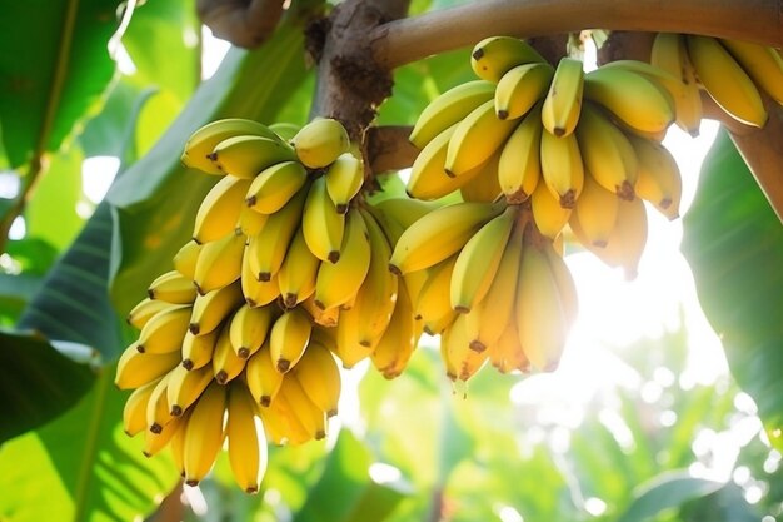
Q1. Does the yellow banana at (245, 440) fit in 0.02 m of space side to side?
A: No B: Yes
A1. A

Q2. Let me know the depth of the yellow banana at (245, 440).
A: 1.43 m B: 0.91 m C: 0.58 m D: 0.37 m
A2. A

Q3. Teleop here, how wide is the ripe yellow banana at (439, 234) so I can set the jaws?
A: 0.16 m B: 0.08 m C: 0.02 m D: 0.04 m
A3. D

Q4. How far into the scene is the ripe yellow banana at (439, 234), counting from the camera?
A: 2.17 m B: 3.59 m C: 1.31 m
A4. C

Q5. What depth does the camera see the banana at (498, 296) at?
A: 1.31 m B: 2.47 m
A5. A

